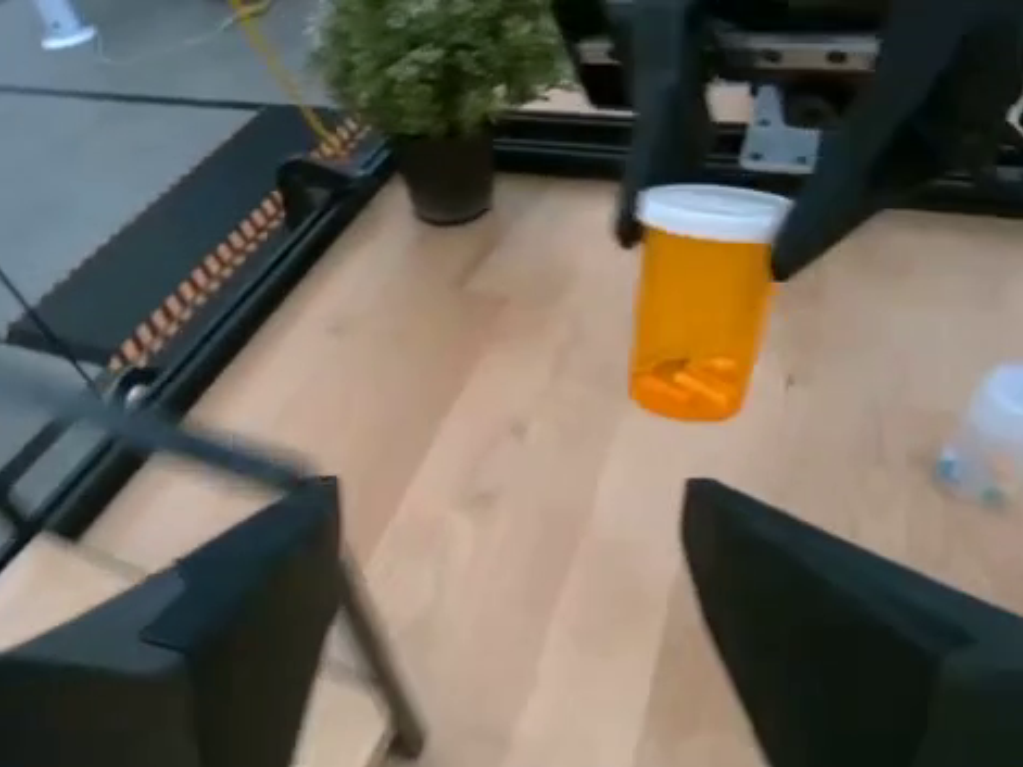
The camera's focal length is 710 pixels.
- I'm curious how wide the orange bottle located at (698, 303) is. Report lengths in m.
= 0.038
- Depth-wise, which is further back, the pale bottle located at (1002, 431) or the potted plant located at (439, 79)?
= potted plant
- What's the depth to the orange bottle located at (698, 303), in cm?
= 20.6
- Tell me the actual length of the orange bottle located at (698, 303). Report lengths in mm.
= 71
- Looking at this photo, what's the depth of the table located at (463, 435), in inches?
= 15.6
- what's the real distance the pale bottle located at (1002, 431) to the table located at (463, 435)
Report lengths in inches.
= 9.7
